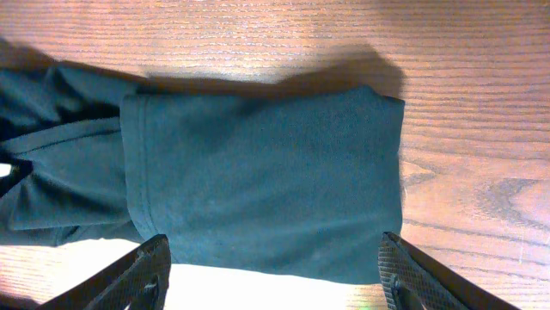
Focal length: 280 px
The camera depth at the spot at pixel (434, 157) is twenty-two centimetres.
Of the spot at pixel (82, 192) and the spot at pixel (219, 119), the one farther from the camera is the spot at pixel (82, 192).
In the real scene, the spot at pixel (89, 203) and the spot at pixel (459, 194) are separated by thirty-two centimetres, point to point.
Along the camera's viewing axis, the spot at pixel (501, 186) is twenty-two centimetres out.
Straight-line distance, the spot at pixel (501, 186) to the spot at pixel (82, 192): thirty-five centimetres.
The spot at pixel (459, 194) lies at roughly twenty-three centimetres from the camera.
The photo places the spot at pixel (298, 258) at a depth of twenty-three centimetres.
